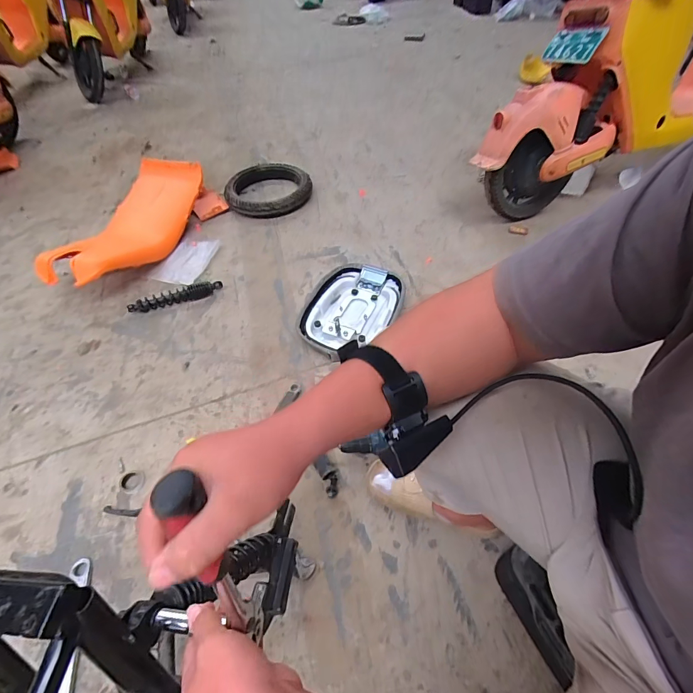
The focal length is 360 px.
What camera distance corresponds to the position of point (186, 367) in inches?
39.30

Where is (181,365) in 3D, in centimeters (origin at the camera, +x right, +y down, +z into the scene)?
(-46.4, 5.2, 100.5)

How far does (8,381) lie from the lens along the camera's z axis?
3.153 ft

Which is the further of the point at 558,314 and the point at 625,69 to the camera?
the point at 625,69

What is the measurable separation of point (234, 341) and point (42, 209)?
115.9 cm

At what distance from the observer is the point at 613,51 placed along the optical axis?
1017 mm

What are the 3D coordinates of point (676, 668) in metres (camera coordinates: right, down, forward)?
(0.251, 0.245, 0.272)

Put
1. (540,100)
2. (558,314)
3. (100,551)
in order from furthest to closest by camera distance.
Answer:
(540,100), (100,551), (558,314)

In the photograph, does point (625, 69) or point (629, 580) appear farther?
point (625, 69)

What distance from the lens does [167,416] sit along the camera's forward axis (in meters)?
0.91

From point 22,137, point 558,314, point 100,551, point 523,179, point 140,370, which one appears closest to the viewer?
point 558,314

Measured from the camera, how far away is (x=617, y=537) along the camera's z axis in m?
0.34

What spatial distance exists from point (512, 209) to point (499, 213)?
5.8 cm

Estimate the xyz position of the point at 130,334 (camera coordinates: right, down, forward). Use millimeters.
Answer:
(-647, -37, 1071)

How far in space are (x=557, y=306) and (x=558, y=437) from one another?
0.16 meters

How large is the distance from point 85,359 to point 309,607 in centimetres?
88.4

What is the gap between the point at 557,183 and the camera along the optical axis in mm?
1287

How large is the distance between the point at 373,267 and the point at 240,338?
1.573ft

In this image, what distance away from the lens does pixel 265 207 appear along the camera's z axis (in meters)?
1.39

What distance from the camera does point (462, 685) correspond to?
1.882ft

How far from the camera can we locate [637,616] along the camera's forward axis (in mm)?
301

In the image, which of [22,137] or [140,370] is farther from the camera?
[22,137]

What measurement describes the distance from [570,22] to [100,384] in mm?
1727
